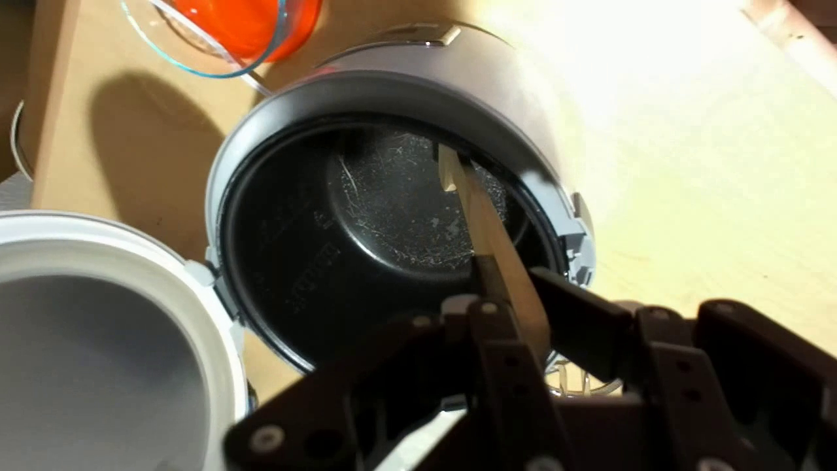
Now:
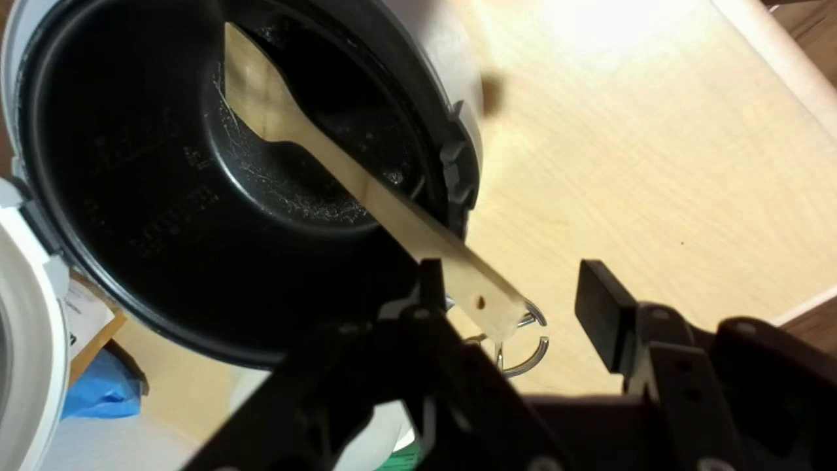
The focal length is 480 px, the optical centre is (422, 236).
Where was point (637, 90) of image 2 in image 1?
[720, 142]
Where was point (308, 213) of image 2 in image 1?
[415, 261]
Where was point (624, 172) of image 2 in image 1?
[707, 214]
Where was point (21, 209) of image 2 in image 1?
[214, 287]
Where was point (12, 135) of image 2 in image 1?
[211, 232]
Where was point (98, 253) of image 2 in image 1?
[266, 315]
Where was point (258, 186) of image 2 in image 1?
[372, 239]
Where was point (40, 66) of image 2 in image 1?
[241, 184]
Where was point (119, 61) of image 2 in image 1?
[283, 162]
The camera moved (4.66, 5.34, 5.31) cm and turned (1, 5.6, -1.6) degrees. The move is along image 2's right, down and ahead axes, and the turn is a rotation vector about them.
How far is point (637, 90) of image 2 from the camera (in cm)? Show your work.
Same point in image 1: (720, 142)
Lens distortion: small
Corrected for the turn = (720, 142) rotated by (-1, -5.6, 1.6) degrees = (660, 163)
Parallax in y = 163 − 90 = 73 px
Pixels from centre = 163 − 236 = -73 px
Depth = (focal length × move down − pixels from centre × move ahead) / parallax = (480 × 5.34 − (-73) × 5.31) / 73 = (2563.2 − (-387.63)) / 73 = 2950.83 / 73 = 40.4 cm
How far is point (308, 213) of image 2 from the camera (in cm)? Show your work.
Same point in image 1: (415, 261)
Lens distortion: small
Corrected for the turn = (415, 261) rotated by (-1, -5.6, 1.6) degrees = (367, 269)
Parallax in x = 367 − 308 = 59 px
Pixels from centre = 367 − 422 = -55 px
Depth = (focal length × move right − pixels from centre × move ahead) / parallax = (480 × 4.66 − (-55) × 5.31) / 59 = (2236.8 − (-292.05)) / 59 = 2528.85 / 59 = 42.9 cm
